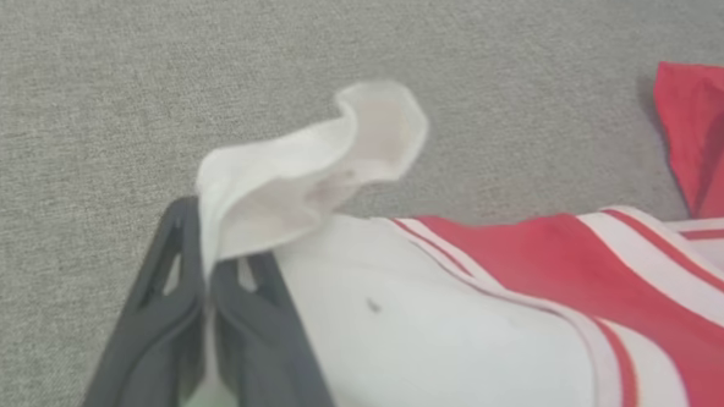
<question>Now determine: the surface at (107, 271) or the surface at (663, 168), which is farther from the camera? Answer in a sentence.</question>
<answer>My answer is the surface at (663, 168).</answer>
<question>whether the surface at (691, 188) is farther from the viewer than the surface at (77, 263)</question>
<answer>Yes</answer>
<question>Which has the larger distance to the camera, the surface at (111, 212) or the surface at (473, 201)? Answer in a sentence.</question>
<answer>The surface at (473, 201) is farther.</answer>
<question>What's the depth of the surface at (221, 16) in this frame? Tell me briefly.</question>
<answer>26.5 cm from the camera.</answer>
